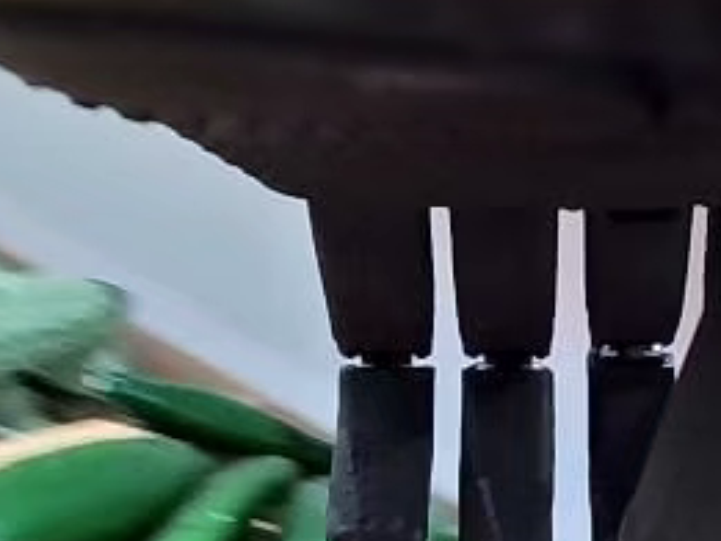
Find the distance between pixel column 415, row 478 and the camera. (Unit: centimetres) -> 14.2 cm
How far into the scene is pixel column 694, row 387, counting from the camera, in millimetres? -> 62 mm
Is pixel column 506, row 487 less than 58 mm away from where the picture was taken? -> nope
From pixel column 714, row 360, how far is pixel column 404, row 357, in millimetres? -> 93 mm
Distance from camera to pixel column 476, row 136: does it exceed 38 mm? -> yep
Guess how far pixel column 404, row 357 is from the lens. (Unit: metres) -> 0.150 m
